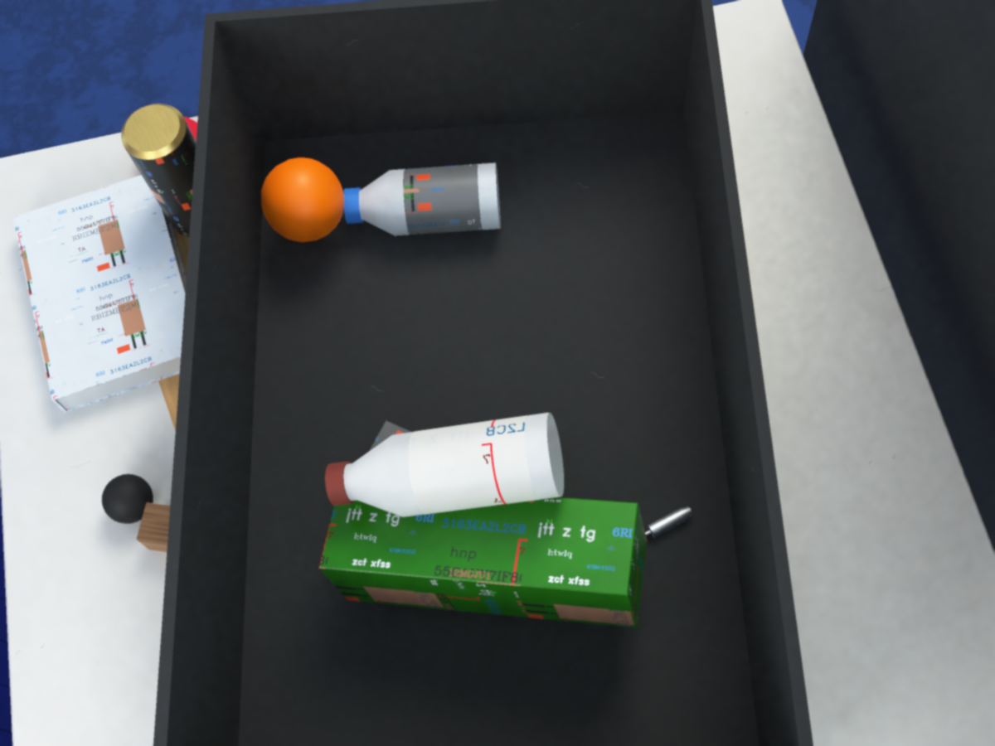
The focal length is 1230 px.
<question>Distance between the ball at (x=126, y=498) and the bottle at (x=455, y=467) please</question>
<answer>about 29.8 centimetres</answer>
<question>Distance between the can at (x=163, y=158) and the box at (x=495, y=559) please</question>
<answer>about 42.0 centimetres</answer>
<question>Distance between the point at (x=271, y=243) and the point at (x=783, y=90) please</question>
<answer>about 48.3 centimetres</answer>
